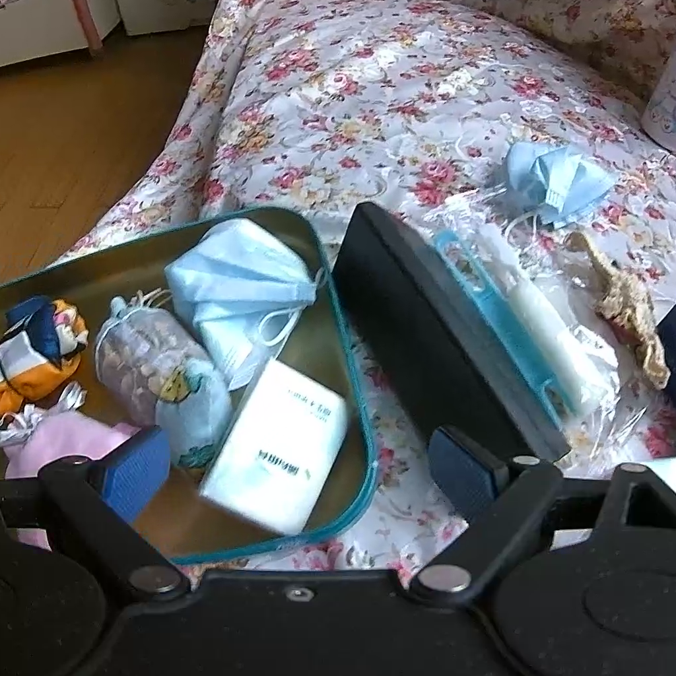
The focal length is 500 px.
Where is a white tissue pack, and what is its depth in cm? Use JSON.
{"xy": [278, 450], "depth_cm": 21.5}
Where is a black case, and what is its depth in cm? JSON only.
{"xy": [436, 338], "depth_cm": 21.8}
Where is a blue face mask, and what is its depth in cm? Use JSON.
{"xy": [232, 278], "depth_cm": 25.6}
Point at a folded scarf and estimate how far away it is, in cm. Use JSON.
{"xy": [33, 351], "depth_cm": 26.0}
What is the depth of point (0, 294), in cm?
31.3
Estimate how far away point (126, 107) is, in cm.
111.3
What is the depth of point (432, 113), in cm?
39.2
